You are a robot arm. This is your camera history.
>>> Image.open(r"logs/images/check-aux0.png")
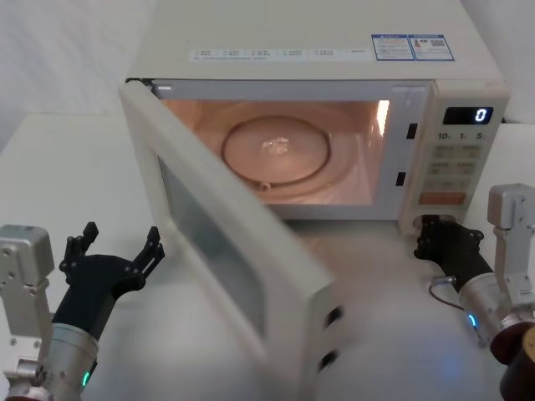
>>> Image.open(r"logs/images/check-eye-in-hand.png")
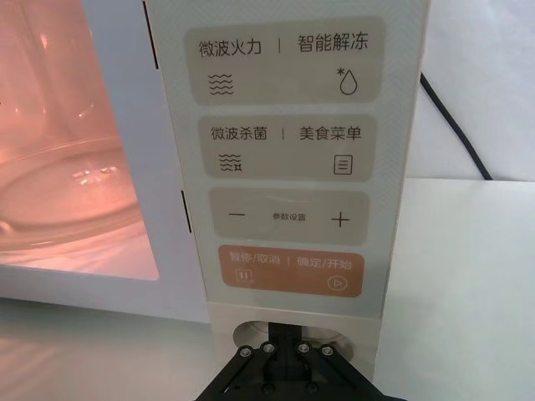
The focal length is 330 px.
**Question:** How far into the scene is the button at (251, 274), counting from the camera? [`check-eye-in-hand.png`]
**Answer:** 141 mm

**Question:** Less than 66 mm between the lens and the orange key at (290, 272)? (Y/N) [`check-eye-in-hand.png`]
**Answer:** N

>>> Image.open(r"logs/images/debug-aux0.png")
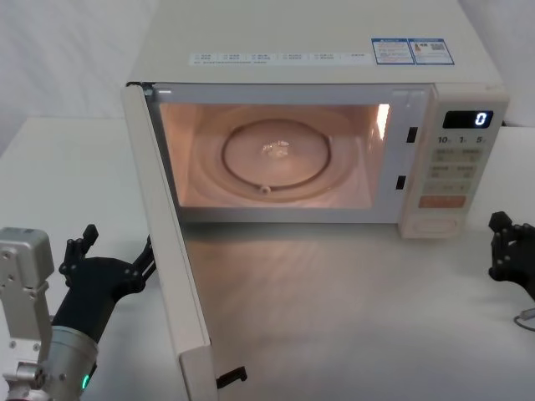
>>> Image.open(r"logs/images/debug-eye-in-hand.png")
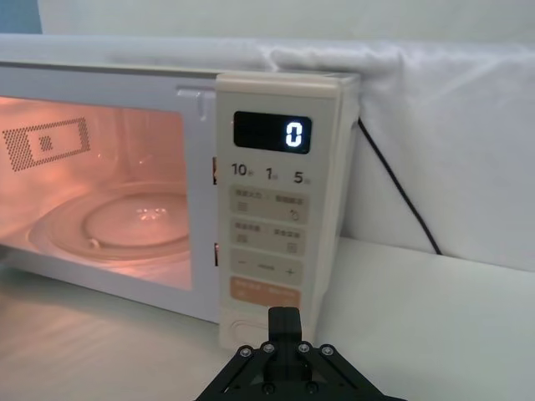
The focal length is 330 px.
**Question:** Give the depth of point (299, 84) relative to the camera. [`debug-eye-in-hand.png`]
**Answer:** 201 mm

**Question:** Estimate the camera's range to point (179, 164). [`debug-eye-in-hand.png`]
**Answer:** 600 mm

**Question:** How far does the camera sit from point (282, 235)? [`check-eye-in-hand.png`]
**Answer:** 128 mm

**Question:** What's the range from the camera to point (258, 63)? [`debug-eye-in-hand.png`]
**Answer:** 489 mm

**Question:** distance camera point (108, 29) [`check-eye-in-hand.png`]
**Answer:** 103 mm

